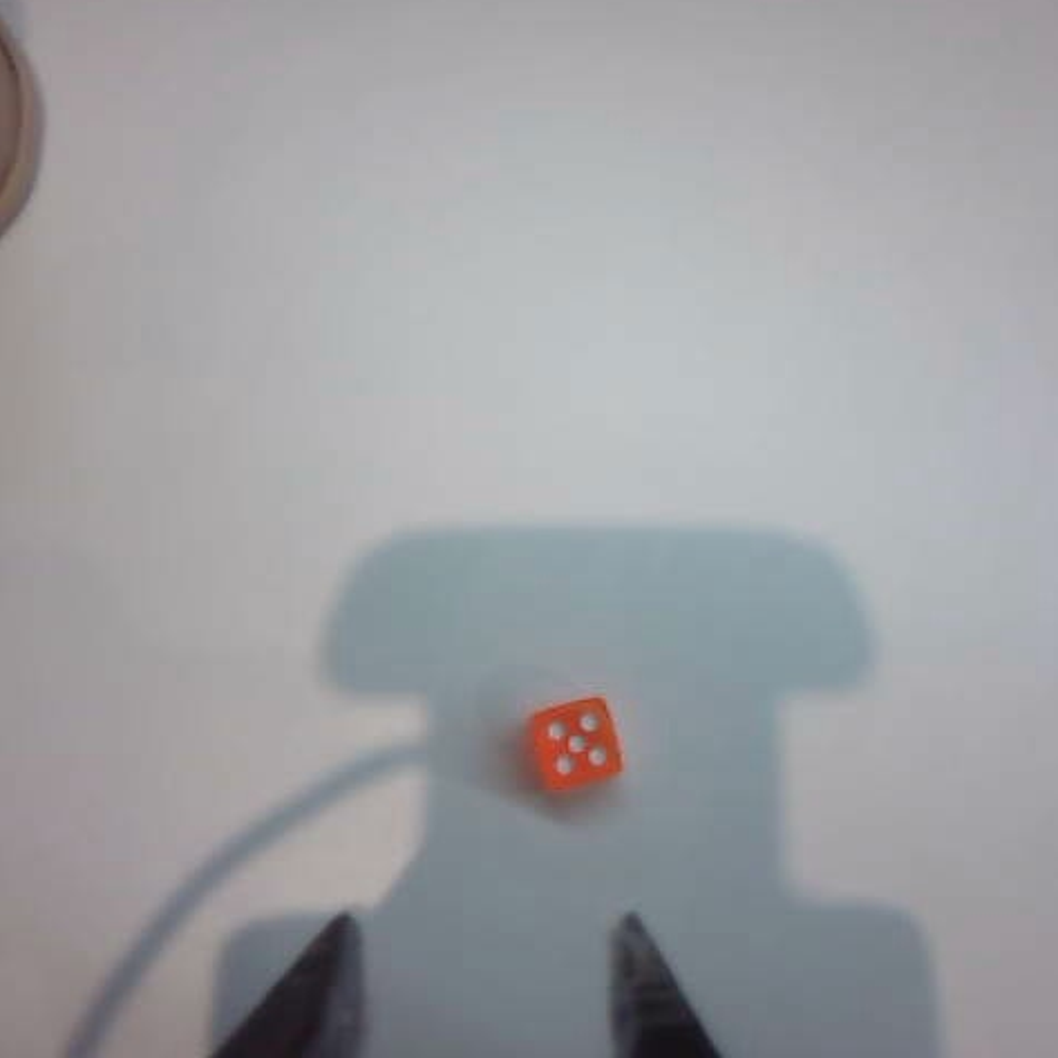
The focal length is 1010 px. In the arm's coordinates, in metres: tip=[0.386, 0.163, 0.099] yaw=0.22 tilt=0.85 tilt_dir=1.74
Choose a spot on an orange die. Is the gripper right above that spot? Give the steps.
Orange die: pixel (575, 748)
Where the gripper would land: (503, 882)
Error right in the picture ~ 0.009 m
Error up in the picture ~ 0.018 m
Picture right, in the arm's axes = (cos(yaw), sin(yaw)) = (cos(0.22), sin(0.22)) = (0.976, 0.218)
Picture up, in the arm's axes = (-sin(yaw), cos(yaw)) = (-0.218, 0.976)
Move = error right * picture right + error up * picture up = 0.009 * (0.976, 0.218) + 0.018 * (-0.218, 0.976) = (0.005, 0.020) m
Goal = tip + move = (0.386, 0.163) + (0.005, 0.020) = (0.391, 0.183) m
Distance to move = sqrt(0.005**2 + 0.020**2) = 0.021 m
Lined up (within 0.02 m)? 0.021 >= 0.02, so no
